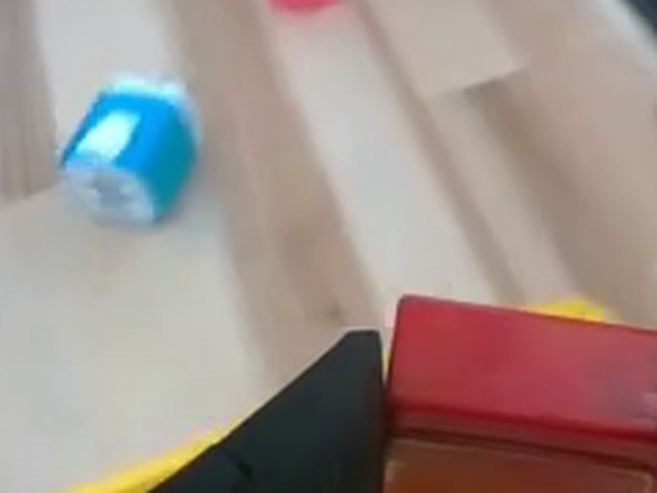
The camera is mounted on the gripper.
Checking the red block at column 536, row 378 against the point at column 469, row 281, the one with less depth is the red block at column 536, row 378.
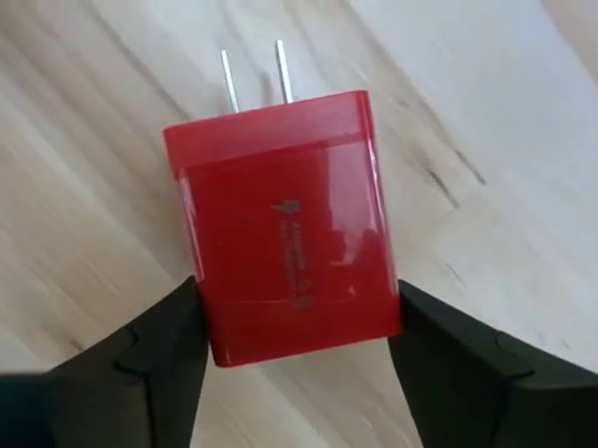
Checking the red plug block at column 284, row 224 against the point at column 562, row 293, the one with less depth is the red plug block at column 284, row 224.
